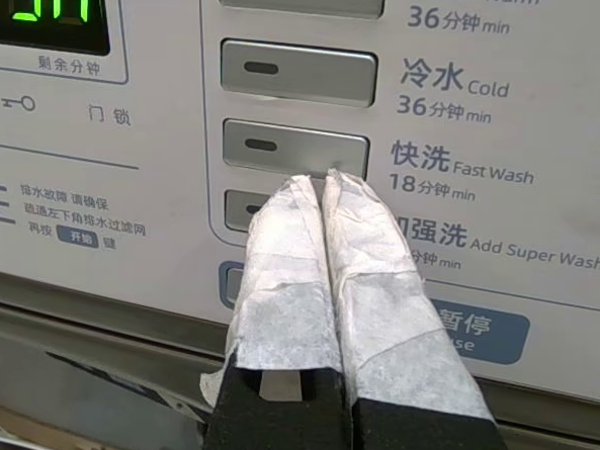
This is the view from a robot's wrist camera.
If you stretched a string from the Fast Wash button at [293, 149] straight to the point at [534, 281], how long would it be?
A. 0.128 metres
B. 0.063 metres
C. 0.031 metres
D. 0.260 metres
B
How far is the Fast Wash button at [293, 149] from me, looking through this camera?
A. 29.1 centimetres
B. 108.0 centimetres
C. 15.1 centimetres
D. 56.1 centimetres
C
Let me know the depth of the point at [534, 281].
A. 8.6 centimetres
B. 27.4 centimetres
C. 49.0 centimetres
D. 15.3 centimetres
D
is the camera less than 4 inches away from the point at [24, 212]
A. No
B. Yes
A
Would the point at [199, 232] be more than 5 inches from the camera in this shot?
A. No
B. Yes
B
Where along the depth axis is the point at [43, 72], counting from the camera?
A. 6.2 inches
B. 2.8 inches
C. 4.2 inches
A
